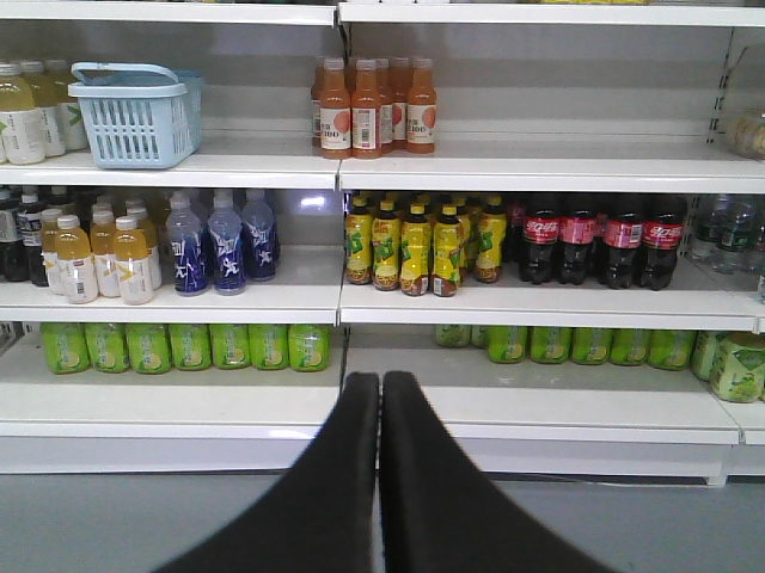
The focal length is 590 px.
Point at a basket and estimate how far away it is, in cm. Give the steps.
Location: (133, 116)
Opposite edges: (81, 116), (200, 116)
Size in the image = 200 - 81 = 119 px
Real size ≈ 23.6 cm
Depth = focal length · real size / size in the image = 590 · 23.6 / 119 = 117.0 cm
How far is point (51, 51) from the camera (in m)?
1.401
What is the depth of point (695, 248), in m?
1.526
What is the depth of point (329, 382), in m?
1.456
